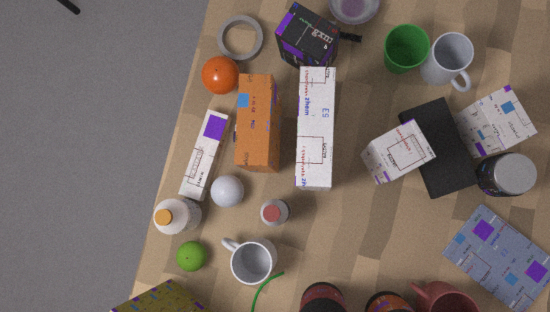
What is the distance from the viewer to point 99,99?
5.843 feet

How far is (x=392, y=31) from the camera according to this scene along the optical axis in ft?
2.880

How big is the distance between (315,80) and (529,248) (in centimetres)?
55.6

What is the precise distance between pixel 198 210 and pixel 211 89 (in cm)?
24.7

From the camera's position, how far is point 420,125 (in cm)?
90.8

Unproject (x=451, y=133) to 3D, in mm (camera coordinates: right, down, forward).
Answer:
(347, -43, 900)

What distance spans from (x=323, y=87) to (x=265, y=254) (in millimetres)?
404

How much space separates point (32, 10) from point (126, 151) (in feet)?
2.262

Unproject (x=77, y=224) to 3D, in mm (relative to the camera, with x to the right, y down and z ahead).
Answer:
(-735, 255, 1741)

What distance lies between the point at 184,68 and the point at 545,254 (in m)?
1.340

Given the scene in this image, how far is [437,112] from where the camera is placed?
90.7cm

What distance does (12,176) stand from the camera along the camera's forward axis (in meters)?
1.784

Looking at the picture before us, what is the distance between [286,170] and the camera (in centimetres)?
96.1

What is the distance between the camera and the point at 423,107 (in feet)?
2.987

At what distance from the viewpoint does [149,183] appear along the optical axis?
1.730 m

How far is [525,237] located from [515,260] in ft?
0.161

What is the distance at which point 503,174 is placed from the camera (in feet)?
2.700

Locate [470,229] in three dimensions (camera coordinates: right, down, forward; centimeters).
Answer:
(38.4, 14.3, 90.1)
